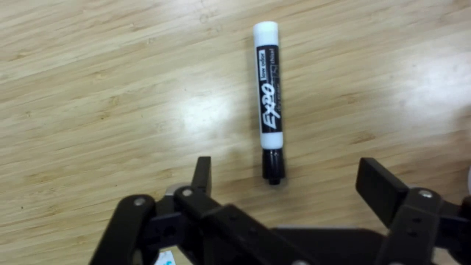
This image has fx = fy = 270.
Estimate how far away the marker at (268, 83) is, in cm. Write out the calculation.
Physical size ≈ 12.2 cm
Edges: (265, 21), (273, 184)
Size in the image = sqrt((273 - 265)^2 + (184 - 21)^2) = 163 px
Depth = focal length * physical size / size in the image = 270 * 12.2 / 163 = 20.2 cm
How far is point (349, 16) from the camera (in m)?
0.204
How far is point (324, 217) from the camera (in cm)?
21.4
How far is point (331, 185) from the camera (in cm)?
21.3
